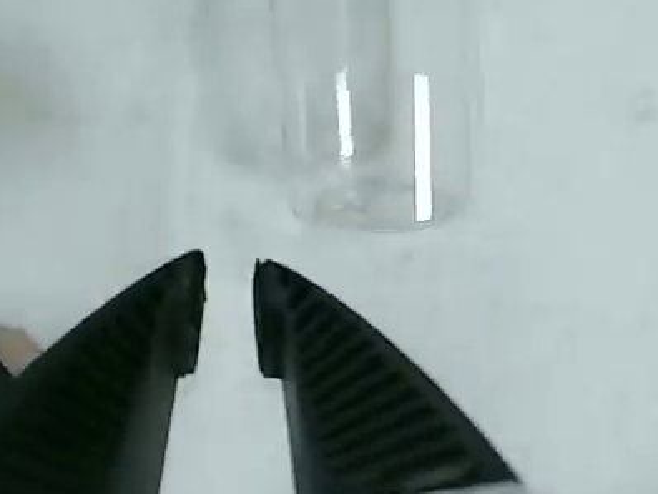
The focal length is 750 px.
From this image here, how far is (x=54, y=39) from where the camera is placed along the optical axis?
0.511ft

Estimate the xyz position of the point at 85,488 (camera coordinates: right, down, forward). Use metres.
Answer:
(-0.027, 0.027, 0.085)

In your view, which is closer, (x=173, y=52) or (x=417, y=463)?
(x=417, y=463)

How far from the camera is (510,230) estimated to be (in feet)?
0.677

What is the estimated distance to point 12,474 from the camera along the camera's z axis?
0.279ft

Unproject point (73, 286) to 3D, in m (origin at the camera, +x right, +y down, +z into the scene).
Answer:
(-0.061, 0.010, 0.176)

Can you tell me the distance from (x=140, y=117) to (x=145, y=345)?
7.3 centimetres

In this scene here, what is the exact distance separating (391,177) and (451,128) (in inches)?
0.77

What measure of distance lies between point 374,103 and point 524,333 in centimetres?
8.3

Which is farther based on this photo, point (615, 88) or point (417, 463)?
point (615, 88)

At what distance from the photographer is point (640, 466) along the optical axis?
0.822ft

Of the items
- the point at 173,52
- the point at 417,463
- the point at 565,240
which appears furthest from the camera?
the point at 565,240

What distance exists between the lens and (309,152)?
0.596 feet

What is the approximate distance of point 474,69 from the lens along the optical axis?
0.187m

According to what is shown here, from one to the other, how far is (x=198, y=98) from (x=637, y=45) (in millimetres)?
115

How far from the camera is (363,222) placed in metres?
0.192

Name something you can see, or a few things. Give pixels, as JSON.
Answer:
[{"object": "clear bottle", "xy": [354, 55]}]

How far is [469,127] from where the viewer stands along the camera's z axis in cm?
19.2
